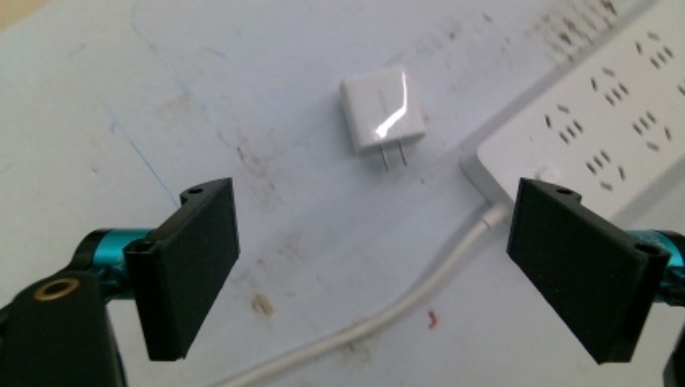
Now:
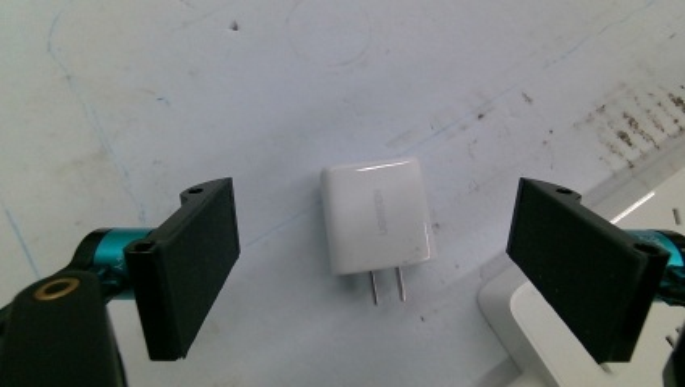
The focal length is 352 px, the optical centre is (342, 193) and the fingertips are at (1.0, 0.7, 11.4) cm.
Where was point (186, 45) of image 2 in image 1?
[229, 12]
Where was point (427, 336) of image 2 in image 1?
[426, 192]
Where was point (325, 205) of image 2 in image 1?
[346, 106]
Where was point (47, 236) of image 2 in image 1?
[160, 155]
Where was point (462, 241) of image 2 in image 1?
[446, 126]
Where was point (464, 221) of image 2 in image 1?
[446, 113]
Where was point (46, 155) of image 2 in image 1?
[148, 102]
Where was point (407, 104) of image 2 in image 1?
[396, 33]
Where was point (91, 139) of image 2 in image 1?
[175, 87]
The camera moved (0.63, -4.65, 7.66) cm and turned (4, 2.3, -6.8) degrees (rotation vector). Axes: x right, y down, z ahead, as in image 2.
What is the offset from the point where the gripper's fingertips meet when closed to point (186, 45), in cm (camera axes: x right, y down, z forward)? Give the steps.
Match in image 1: (229, 12)
Lens distortion: small
Corrected for the turn = (229, 12) rotated by (-4, -2.3, 6.8) degrees = (238, 28)
Disparity in x = 238 - 186 = 52 px
Pixels from centre = 238 - 342 = -104 px
Depth = (focal length × move right - pixels from centre × move ahead) / disparity = (352 × 0.63 - (-104) × 7.66) / 52 = (221.76 - (-796.64)) / 52 = 1018.4 / 52 = 19.6 cm
Right of the camera = (x - centre x) × depth / focal length = (186 - 342) × 19.6 / 352 = -8.7 cm
Down from the camera = (y - centre y) × depth / focal length = (45 - 193) × 19.6 / 352 = -8.2 cm
From the fingertips = (right, down, depth) - fingertips = (-8.7, -8.2, 19.6) - (1.0, 0.7, 11.4) = (-9.7, -8.9, 8.2) cm
Between the fingers? no
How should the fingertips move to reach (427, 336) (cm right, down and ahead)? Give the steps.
Match in image 1: (426, 192)
Lens distortion: small
Corrected for the turn = (426, 192) rotated by (-4, -2.3, 6.8) degrees = (410, 226)
Disparity in y = 226 - 336 = -110 px
Pixels from centre = 226 - 193 = 33 px
Depth = (focal length × move down - pixels from centre × move ahead) / disparity = (352 × (-4.65) - 33 × 7.66) / (-110) = (-1636.8 - 252.78) / (-110) = -1889.58 / (-110) = 17.2 cm
Right of the camera = (x - centre x) × depth / focal length = (427 - 342) × 17.2 / 352 = 4.2 cm
Down from the camera = (y - centre y) × depth / focal length = (336 - 193) × 17.2 / 352 = 7.0 cm
From the fingertips = (right, down, depth) - fingertips = (4.2, 7.0, 17.2) - (1.0, 0.7, 11.4) = (3.2, 6.3, 5.8) cm
Between the fingers? no
